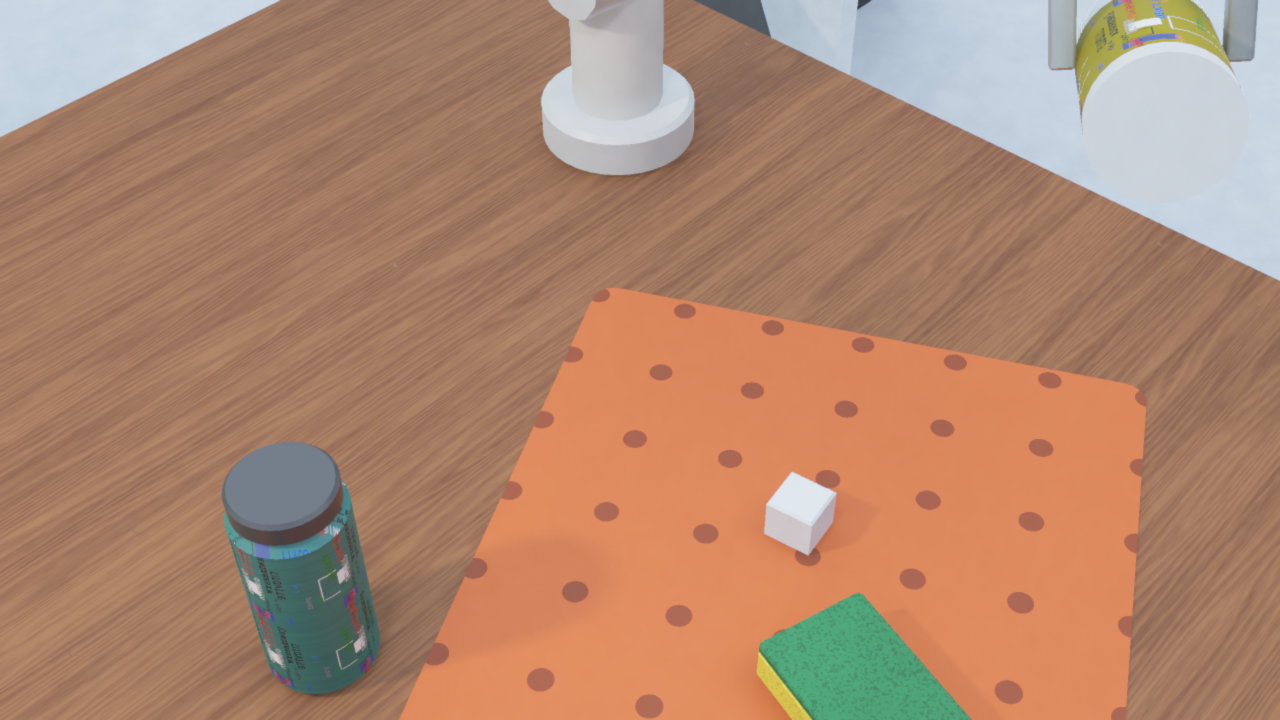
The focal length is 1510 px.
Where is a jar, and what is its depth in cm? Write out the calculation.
Location: (301, 566)
Opposite edges: (243, 585), (361, 549)
Span in the image = √((361 − 243)² + (585 − 549)²) = 123 px
Real span ≈ 5.9 cm
Depth = focal length × real span ÷ span in the image = 1510 × 5.9 ÷ 123 = 72.4 cm
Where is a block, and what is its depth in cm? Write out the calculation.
Location: (800, 513)
Opposite edges: (784, 543), (814, 483)
Span in the image = √((814 − 784)² + (543 − 483)²) = 67 px
Real span ≈ 3.8 cm
Depth = focal length × real span ÷ span in the image = 1510 × 3.8 ÷ 67 = 85.6 cm
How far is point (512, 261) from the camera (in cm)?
103.8
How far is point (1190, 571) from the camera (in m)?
0.84
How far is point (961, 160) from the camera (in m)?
1.12
